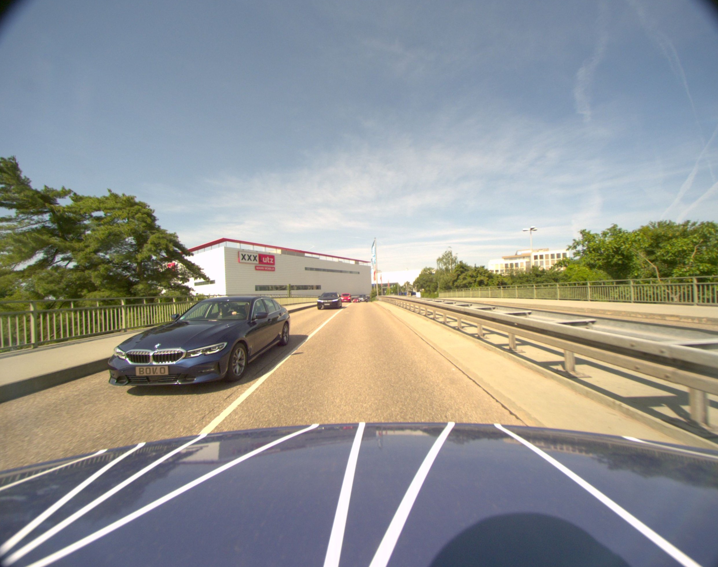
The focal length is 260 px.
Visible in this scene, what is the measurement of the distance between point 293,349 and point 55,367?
4778mm

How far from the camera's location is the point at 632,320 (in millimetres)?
9899

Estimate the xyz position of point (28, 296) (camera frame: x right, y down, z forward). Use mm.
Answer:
(-17112, 704, 13942)

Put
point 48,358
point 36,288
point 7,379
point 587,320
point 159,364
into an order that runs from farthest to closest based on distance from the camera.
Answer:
point 36,288
point 587,320
point 48,358
point 7,379
point 159,364

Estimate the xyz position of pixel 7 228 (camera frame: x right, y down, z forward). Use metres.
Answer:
(-19.55, -3.03, 15.09)

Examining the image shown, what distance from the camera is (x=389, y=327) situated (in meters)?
10.9

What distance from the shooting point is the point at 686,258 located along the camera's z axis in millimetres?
16024

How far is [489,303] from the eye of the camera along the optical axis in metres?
21.5

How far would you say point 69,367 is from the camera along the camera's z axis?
17.9 feet

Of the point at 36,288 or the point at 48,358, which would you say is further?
the point at 36,288

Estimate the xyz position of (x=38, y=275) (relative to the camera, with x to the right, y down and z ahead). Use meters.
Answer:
(-18.52, -0.41, 15.57)

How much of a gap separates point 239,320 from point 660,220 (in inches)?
2847

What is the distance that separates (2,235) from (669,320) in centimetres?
3152

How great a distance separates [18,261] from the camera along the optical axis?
53.1 ft

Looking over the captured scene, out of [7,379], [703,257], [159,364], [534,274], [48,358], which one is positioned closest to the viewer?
[159,364]

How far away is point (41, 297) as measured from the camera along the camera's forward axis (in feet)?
47.0

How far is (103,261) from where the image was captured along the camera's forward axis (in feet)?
51.4

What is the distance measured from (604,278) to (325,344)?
20.3 metres

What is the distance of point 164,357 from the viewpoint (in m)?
3.88

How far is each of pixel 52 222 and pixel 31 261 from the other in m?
2.92

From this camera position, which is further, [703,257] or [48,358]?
[703,257]

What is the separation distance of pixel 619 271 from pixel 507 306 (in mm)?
7876
